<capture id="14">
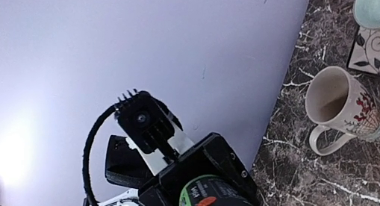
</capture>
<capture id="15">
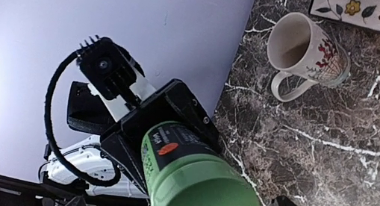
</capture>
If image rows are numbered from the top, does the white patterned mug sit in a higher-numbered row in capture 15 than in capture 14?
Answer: no
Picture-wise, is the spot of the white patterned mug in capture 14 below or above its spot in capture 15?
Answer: below
